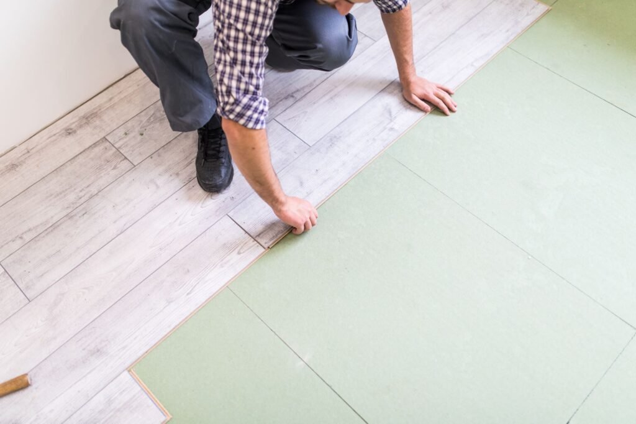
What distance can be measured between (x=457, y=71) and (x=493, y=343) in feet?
2.72

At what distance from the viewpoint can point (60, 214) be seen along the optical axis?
54.6 inches

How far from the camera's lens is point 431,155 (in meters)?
1.45

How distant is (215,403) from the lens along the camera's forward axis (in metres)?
1.12

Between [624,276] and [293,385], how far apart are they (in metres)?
0.80

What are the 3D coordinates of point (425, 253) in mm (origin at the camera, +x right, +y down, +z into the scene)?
(256, 100, 1289)

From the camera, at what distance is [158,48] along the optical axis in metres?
1.23

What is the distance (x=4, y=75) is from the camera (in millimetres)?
1366

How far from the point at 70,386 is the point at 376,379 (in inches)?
25.6

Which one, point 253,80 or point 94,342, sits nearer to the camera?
point 253,80

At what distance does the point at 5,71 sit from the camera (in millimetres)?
1361

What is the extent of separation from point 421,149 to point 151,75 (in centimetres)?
72

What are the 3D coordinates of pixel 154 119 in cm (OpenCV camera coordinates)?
(-47, -27, 155)

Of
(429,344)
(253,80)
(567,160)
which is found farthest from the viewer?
(567,160)

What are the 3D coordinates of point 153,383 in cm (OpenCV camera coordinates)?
(-35, 36, 115)

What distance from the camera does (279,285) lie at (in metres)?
1.26

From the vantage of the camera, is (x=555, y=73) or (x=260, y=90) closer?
(x=260, y=90)

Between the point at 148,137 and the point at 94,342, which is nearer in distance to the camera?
the point at 94,342

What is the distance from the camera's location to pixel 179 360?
1.17 m

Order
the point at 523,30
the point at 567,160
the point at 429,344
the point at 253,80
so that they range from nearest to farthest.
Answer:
1. the point at 253,80
2. the point at 429,344
3. the point at 567,160
4. the point at 523,30

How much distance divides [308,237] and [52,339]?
2.05ft

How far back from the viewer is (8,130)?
4.81 feet

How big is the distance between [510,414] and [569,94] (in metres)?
0.94
